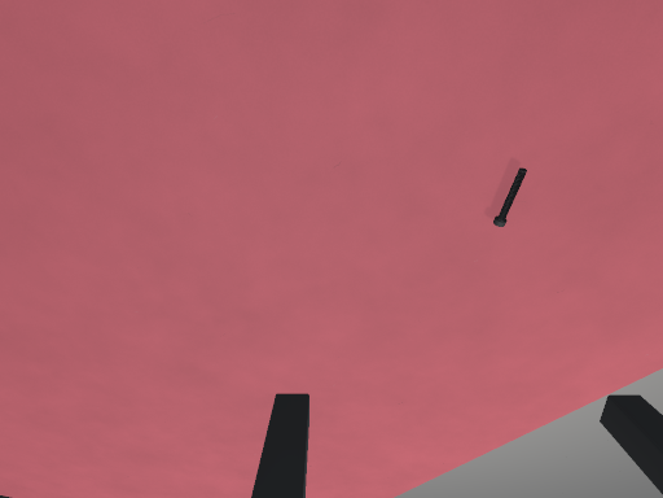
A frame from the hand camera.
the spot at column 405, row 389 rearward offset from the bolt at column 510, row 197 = 12.4 centimeters
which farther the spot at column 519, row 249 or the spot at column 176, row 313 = The spot at column 176, row 313
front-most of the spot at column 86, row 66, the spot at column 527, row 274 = The spot at column 86, row 66
